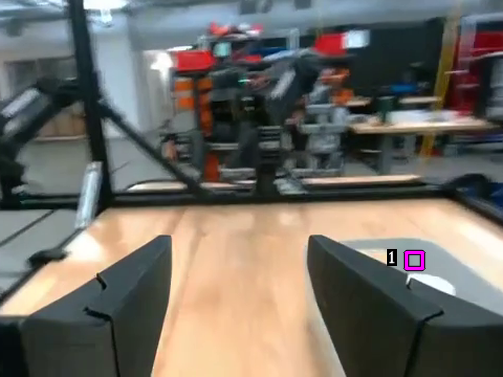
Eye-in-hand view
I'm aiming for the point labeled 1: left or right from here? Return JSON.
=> {"value": "right"}
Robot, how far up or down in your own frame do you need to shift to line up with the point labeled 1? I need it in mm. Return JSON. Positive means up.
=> {"up_mm": -141}
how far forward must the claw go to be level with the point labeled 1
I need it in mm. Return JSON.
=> {"value_mm": 214}
